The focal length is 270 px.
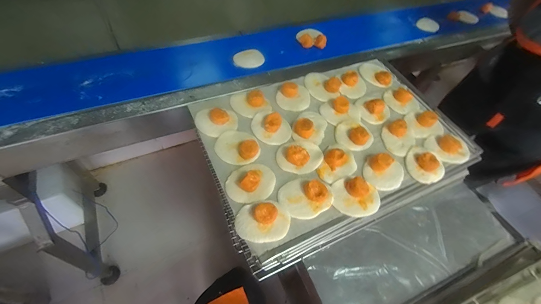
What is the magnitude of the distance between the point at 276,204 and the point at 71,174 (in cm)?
111.0

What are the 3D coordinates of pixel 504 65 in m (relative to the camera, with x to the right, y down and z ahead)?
(0.681, -0.252, 0.781)

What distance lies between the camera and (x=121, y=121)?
68.3cm

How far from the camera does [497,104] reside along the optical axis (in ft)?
2.651

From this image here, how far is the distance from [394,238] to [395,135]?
0.246m

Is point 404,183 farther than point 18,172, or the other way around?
point 18,172

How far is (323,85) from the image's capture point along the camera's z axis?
0.748 m

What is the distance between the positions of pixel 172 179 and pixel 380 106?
3.790 ft

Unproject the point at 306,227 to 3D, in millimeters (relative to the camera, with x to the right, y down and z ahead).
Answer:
(69, 147, 519)

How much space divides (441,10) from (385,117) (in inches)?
32.52

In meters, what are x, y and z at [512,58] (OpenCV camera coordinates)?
(0.689, -0.265, 0.763)

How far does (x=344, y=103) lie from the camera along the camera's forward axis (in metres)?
0.679

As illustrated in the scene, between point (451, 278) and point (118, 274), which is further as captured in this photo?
point (118, 274)

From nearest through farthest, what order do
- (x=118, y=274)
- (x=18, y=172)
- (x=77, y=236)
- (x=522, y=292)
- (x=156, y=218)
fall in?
(x=522, y=292) < (x=18, y=172) < (x=77, y=236) < (x=118, y=274) < (x=156, y=218)

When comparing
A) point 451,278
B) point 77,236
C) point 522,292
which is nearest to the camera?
point 522,292

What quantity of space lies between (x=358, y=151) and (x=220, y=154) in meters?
0.323

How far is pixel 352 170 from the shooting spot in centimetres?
59.2

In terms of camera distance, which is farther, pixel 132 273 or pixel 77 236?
pixel 132 273

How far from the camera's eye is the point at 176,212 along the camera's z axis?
4.418 feet

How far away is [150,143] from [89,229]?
569mm

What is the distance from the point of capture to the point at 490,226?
0.657 metres

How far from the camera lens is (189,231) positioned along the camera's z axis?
4.276 feet

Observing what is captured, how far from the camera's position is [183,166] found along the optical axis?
149.4cm
